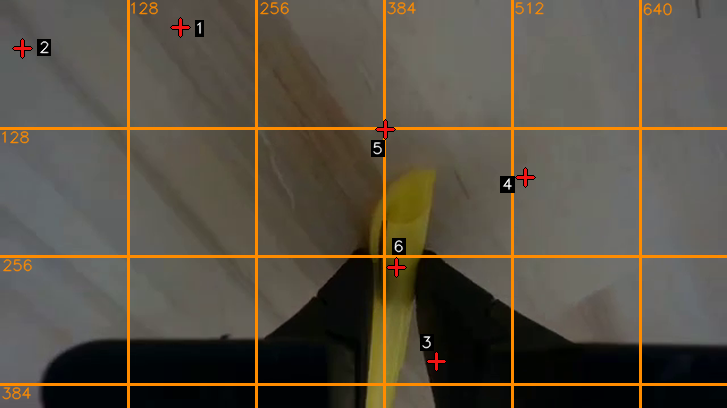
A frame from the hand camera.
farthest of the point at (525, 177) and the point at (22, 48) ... the point at (525, 177)
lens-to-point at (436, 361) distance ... 8.3 centimeters
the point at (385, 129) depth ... 9.5 centimeters
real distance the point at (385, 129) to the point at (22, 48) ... 8.3 centimeters
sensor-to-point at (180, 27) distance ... 8.2 centimeters
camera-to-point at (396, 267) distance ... 10.0 centimeters
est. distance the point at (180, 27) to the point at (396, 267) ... 7.7 centimeters
